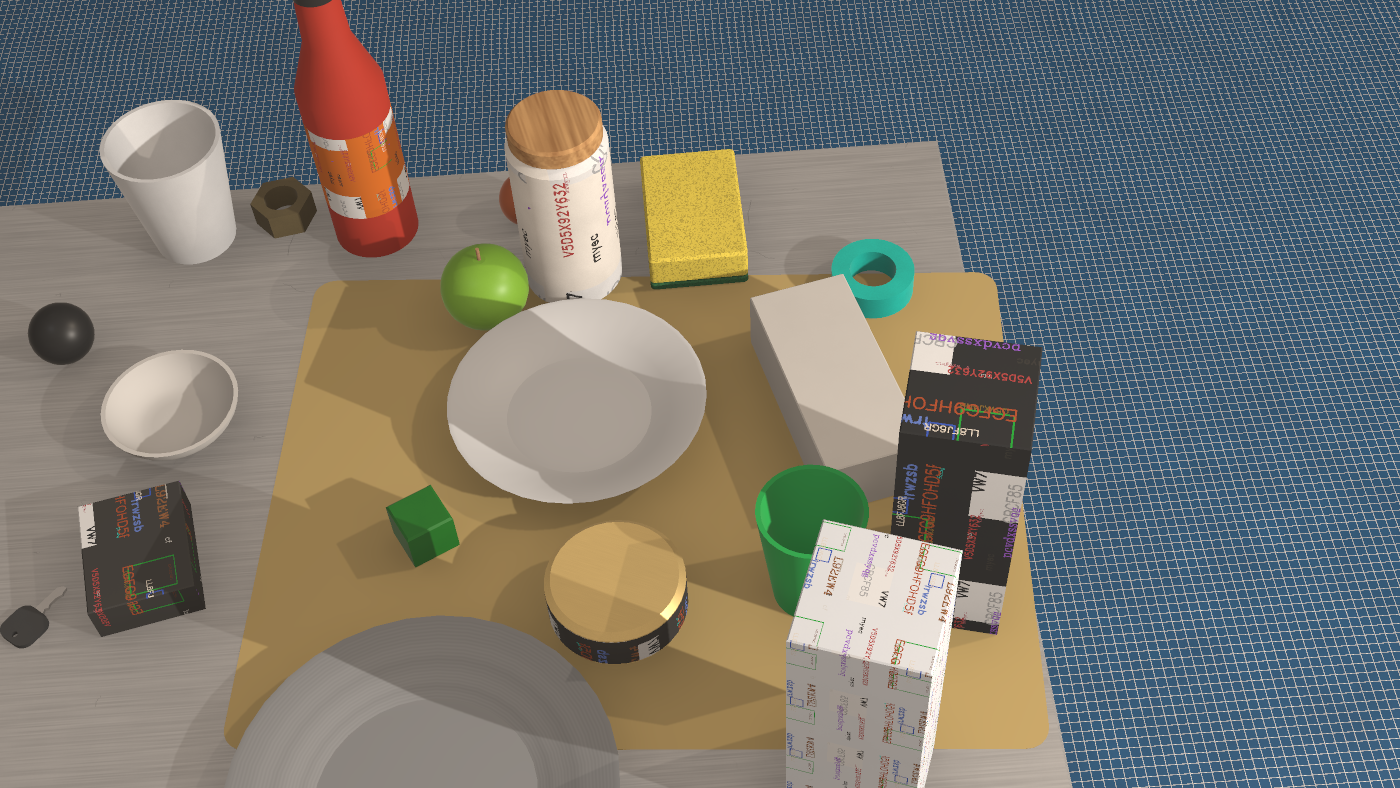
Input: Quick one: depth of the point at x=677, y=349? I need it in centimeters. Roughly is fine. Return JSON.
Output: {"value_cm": 115}
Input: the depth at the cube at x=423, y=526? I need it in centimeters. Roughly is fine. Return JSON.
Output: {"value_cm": 106}
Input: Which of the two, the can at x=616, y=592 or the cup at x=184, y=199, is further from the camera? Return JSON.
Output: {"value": "cup"}
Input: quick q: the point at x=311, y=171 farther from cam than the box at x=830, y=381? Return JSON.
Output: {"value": true}
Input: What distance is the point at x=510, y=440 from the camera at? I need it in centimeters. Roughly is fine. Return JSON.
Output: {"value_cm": 113}
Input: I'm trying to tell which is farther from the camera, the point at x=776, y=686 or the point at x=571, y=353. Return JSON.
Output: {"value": "point at x=571, y=353"}
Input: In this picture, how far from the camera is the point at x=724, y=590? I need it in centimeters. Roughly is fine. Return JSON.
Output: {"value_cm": 106}
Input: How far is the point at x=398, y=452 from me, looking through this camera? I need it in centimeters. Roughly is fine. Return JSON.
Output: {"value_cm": 113}
